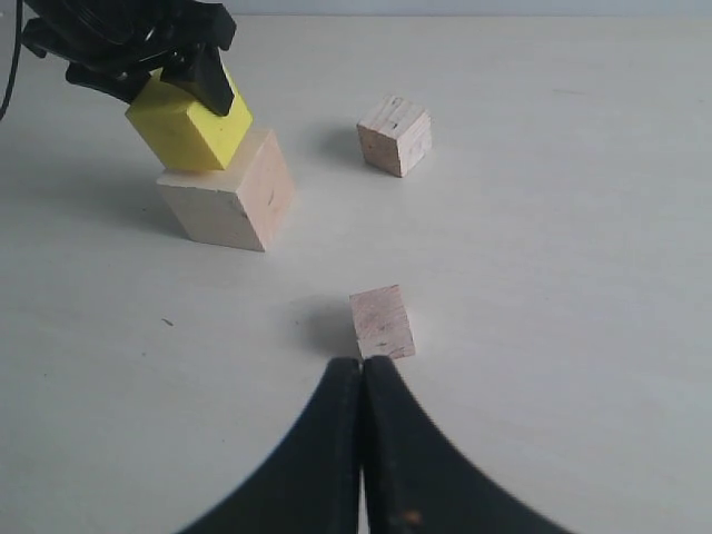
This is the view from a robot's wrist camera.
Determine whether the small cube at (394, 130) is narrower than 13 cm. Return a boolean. true
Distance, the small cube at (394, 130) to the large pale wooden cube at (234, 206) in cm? 16
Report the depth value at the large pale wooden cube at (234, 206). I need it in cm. 46
